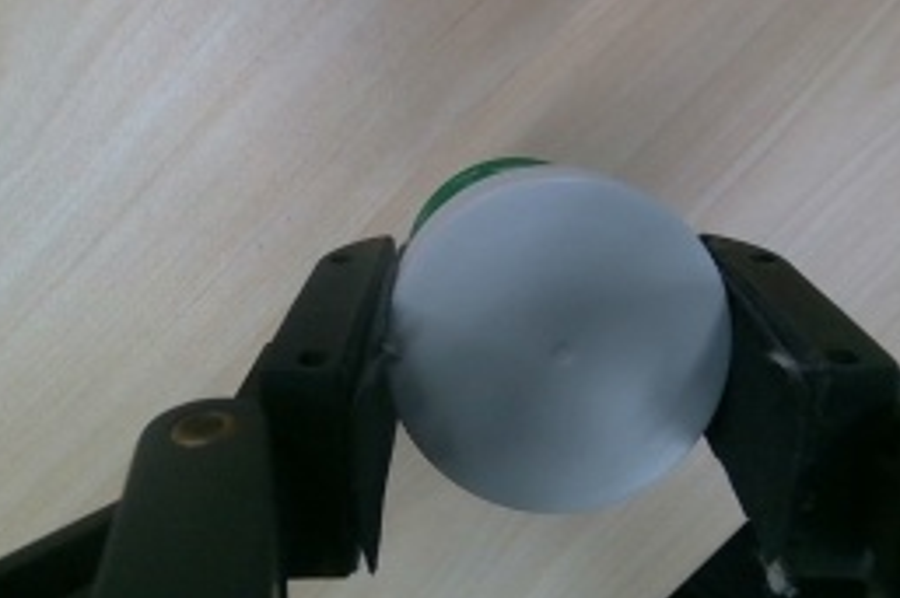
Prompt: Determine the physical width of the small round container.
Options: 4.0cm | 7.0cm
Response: 4.0cm

